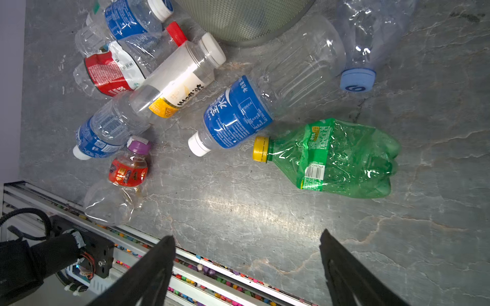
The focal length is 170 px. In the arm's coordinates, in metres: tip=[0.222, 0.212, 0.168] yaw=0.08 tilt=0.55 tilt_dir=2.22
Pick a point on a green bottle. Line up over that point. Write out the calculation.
Green bottle: at (335, 156)
Where the gripper would land: (280, 184)
Gap right in the image ≈ 0.065 m
Gap up in the image ≈ 0.040 m
Image right, in the arm's axes = (cos(yaw), sin(yaw)) = (cos(0.08), sin(0.08)) = (0.997, 0.080)
Image up, in the arm's axes = (-sin(yaw), cos(yaw)) = (-0.080, 0.997)
Move = gap right × image right + gap up × image up = 0.065 × (0.997, 0.080) + 0.040 × (-0.080, 0.997) = (0.062, 0.045) m
Target = tip + move = (0.222, 0.212) + (0.062, 0.045) = (0.284, 0.257) m
Length of the move = √(0.062² + 0.045²) = 0.077 m
Lined up before the move (within 0.02 m)? 0.077 ≥ 0.02, so no
